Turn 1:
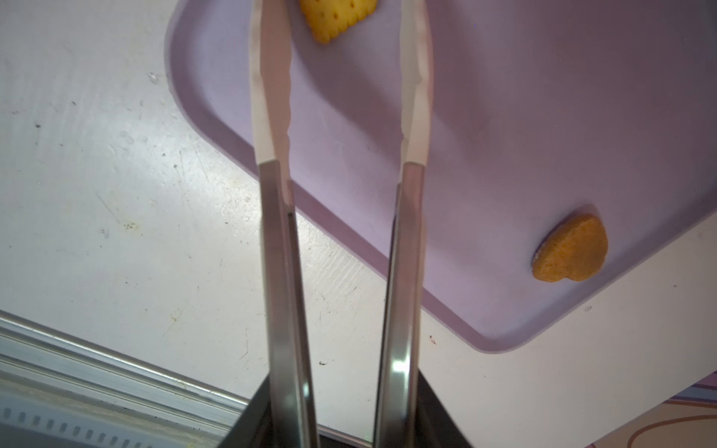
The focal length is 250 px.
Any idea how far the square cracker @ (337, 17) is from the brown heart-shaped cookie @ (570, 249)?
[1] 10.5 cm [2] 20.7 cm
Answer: 2
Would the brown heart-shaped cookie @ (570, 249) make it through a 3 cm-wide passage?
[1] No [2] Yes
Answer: 1
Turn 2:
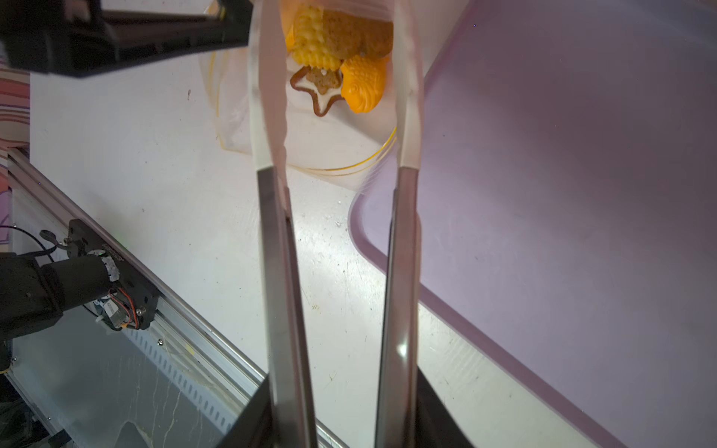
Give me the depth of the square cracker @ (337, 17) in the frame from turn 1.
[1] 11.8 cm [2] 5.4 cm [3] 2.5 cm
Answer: 1
